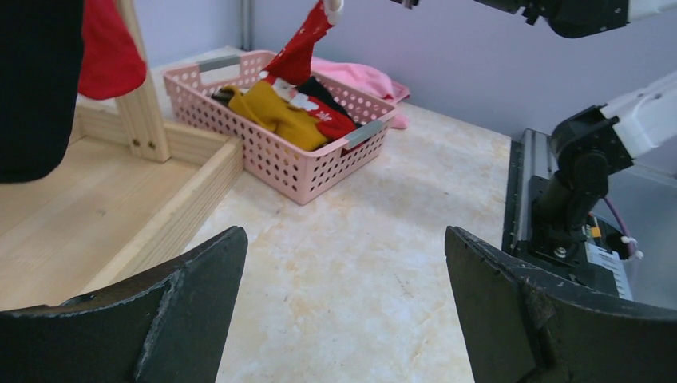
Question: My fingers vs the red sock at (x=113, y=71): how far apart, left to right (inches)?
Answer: 7.9 inches left

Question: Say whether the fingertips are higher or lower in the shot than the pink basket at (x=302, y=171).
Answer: lower

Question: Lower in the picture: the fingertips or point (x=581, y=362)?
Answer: point (x=581, y=362)

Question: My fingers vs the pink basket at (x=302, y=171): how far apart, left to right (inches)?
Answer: 1.9 inches left

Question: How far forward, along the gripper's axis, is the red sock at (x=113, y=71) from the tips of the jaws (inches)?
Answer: ~7.4 inches

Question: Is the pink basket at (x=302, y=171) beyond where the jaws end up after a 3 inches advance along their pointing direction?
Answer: yes

